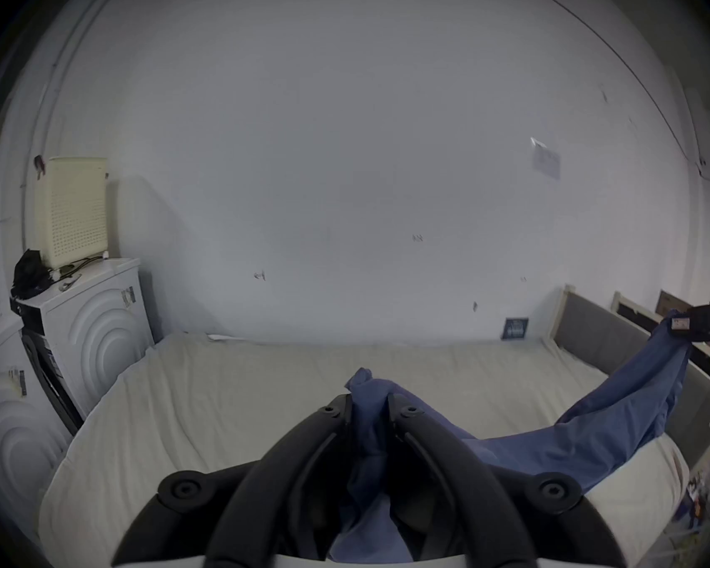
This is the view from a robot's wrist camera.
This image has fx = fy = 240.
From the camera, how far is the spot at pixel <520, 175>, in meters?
0.866
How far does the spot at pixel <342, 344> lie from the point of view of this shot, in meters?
1.042
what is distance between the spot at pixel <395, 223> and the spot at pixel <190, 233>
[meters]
0.889
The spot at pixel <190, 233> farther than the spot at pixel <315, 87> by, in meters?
0.148
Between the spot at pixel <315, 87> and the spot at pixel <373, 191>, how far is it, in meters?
0.507
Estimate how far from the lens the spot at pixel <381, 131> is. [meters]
0.808
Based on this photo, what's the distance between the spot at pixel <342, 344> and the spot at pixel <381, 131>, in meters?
0.913
